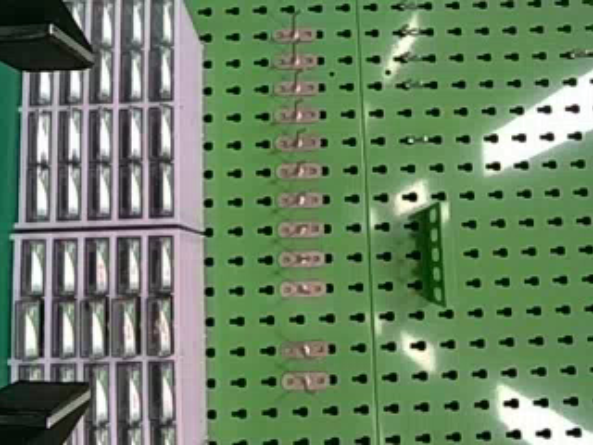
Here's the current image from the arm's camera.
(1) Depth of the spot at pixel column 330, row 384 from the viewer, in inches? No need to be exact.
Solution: About 26 in
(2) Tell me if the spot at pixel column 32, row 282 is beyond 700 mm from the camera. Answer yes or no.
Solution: No
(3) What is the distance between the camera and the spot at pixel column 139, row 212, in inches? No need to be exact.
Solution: About 21 in
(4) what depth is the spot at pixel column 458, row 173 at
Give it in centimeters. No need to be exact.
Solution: About 69 cm
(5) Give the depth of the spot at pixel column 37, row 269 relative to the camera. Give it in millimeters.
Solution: About 510 mm
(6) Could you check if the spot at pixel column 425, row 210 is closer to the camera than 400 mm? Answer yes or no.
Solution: No
